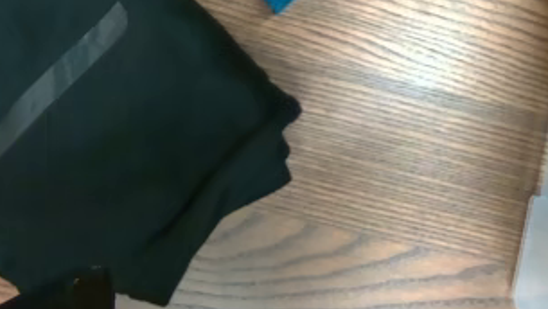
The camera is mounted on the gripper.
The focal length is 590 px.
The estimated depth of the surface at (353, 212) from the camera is 335 millimeters.
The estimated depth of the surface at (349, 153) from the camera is 330 millimeters.
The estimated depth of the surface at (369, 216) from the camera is 334 millimeters.
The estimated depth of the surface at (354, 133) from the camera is 329 millimeters.
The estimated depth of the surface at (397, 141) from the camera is 327 millimeters.
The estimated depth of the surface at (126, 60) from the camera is 295 millimeters.
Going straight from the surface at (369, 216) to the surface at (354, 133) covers 48 millimeters.
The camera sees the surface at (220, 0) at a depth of 326 millimeters.
